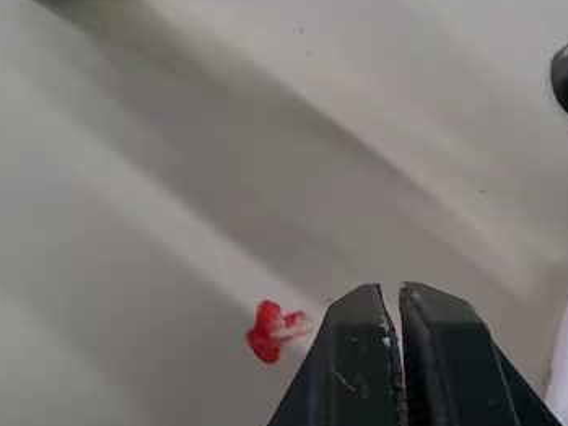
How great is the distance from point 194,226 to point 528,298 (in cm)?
8.0

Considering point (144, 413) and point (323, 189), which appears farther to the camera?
point (323, 189)

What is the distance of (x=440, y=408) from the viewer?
0.06 m

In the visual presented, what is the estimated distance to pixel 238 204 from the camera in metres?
0.14

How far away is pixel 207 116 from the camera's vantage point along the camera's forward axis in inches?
5.87

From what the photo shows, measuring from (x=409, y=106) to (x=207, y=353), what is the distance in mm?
100

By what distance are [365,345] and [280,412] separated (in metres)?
0.01

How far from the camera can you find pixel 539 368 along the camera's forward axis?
0.13m

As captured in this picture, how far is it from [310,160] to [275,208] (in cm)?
2.0

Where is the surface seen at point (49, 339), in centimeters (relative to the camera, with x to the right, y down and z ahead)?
(-3.7, 2.0, 10.4)

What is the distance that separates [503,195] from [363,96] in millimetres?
46

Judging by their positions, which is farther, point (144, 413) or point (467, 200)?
point (467, 200)

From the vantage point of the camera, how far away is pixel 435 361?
69 millimetres

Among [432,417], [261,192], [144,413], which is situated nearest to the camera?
[432,417]

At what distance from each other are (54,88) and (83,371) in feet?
0.21

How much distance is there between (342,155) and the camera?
0.16 m

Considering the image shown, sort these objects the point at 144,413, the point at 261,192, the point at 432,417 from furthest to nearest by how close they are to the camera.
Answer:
the point at 261,192, the point at 144,413, the point at 432,417

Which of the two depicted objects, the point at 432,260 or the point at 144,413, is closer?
the point at 144,413

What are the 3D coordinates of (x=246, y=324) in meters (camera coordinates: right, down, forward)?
(-0.007, 0.021, 0.118)

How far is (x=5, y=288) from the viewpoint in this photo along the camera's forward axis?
0.11 meters

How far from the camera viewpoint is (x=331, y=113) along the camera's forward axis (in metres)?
0.17

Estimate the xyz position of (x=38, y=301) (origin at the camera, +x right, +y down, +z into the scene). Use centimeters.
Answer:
(-4.0, 1.5, 10.7)

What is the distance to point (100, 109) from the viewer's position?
13.9 centimetres
